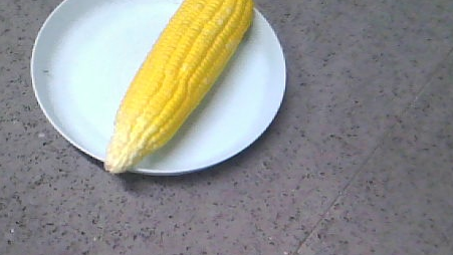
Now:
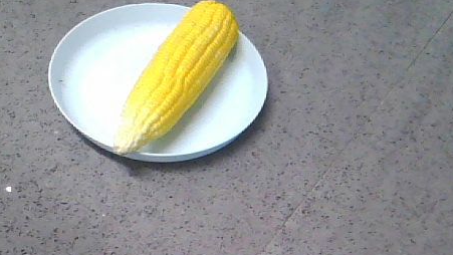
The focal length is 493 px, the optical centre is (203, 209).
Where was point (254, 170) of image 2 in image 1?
[266, 183]
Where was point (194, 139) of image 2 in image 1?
[199, 146]
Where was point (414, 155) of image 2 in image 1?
[448, 165]
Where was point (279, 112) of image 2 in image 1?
[297, 110]
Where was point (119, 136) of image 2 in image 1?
[111, 152]
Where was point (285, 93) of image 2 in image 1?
[306, 86]
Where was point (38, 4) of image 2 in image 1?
out of view
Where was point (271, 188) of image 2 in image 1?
[284, 206]
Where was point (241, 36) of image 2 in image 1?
[257, 14]
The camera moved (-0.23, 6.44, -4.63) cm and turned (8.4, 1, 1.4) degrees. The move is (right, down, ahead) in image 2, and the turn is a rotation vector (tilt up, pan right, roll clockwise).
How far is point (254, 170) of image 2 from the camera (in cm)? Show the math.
Same point in image 1: (266, 183)
Lens distortion: small
Without the rotation = (266, 183) rotated by (-8.4, -1, -1.4) degrees = (258, 254)
Disparity in y = 254 - 170 = 84 px
Pixels from centre = 254 - 209 = 45 px
Depth = (focal length · move down - pixels from centre · move ahead) / disparity = (493 · 6.44 - 45 · (-4.63)) / 84 = (3174.92 - (-208.35)) / 84 = 3383.27 / 84 = 40.3 cm
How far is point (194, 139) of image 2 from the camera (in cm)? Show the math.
Same point in image 1: (199, 146)
Lens distortion: small
Without the rotation = (199, 146) rotated by (-8.4, -1, -1.4) degrees = (190, 219)
Disparity in y = 219 - 139 = 80 px
Pixels from centre = 219 - 209 = 10 px
Depth = (focal length · move down - pixels from centre · move ahead) / disparity = (493 · 6.44 - 10 · (-4.63)) / 80 = (3174.92 - (-46.3)) / 80 = 3221.22 / 80 = 40.3 cm
